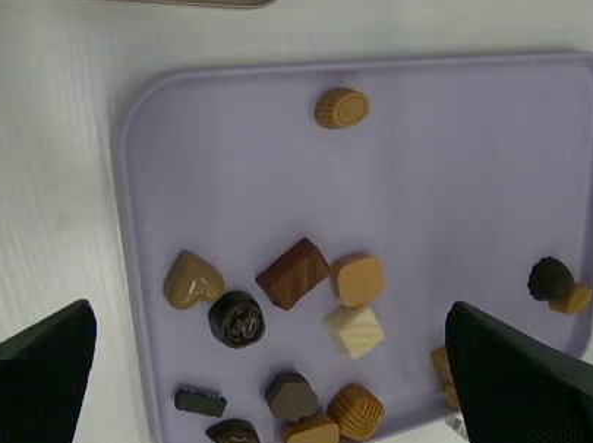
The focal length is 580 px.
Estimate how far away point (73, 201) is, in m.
0.25
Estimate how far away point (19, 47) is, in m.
0.23
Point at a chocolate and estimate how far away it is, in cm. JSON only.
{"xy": [237, 322], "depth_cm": 28.5}
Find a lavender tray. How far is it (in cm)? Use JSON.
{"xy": [472, 176], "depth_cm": 33.6}
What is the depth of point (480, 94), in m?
0.32
